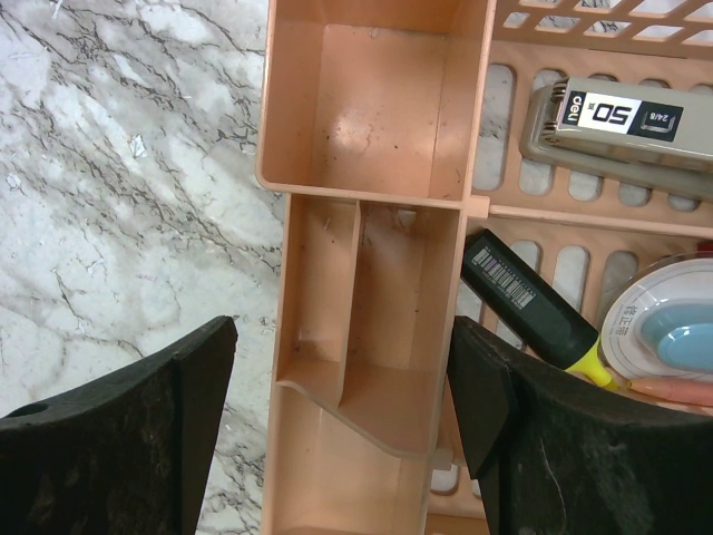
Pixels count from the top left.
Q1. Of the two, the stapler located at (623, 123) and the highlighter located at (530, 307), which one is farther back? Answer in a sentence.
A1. Seen from the camera, of the stapler located at (623, 123) and the highlighter located at (530, 307) the further one is the highlighter.

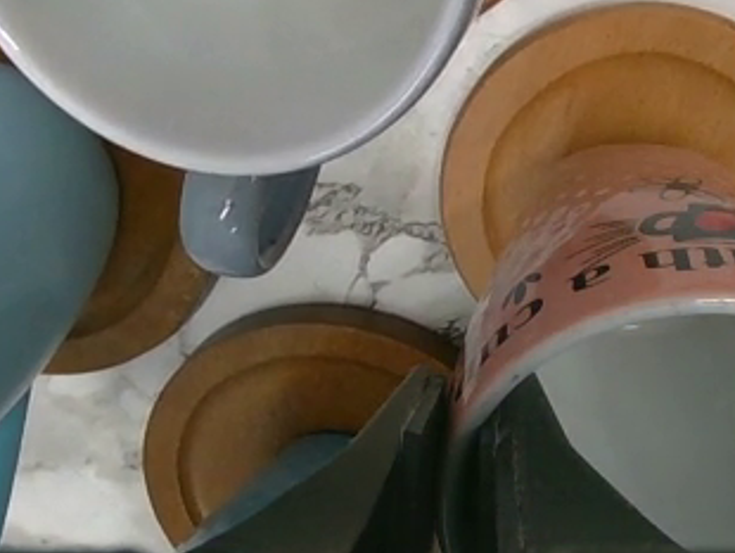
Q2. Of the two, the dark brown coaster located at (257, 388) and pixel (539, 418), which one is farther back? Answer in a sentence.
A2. Seen from the camera, of the dark brown coaster located at (257, 388) and pixel (539, 418) the further one is the dark brown coaster located at (257, 388).

